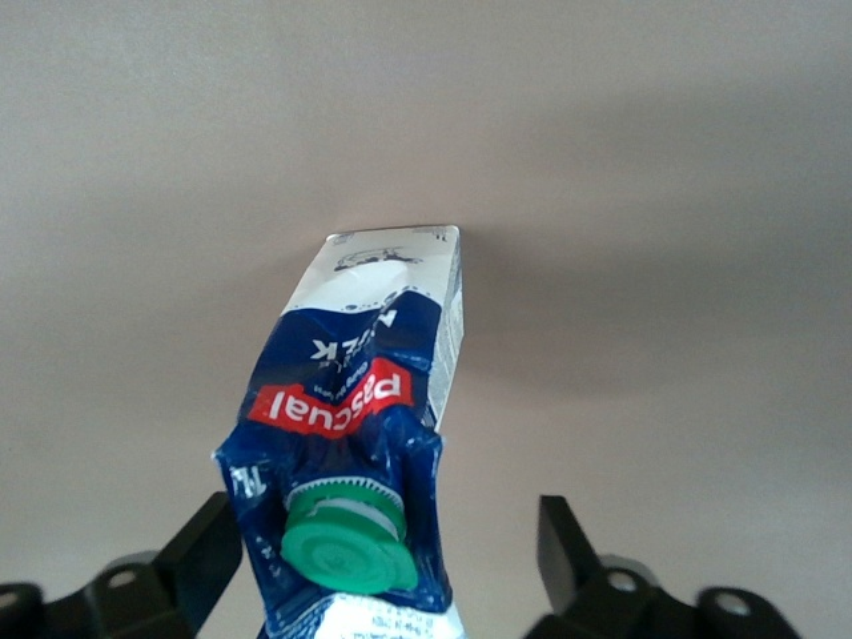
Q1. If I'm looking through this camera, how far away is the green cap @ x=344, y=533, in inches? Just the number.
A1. 4.7

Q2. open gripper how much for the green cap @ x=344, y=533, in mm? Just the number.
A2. 30

